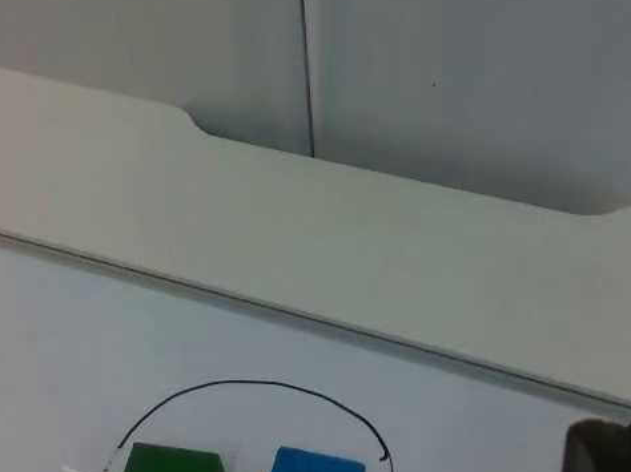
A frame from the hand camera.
distance the surface at (x=340, y=218) to the surface at (x=514, y=281):
146 millimeters.
the surface at (x=47, y=330) camera distance:
587 millimeters.
deeper of the surface at (x=527, y=120) and the surface at (x=382, y=170):
The surface at (x=382, y=170).
the surface at (x=466, y=145) camera distance:
691 millimeters.
the surface at (x=514, y=281) distance from viewpoint:
601 millimeters.
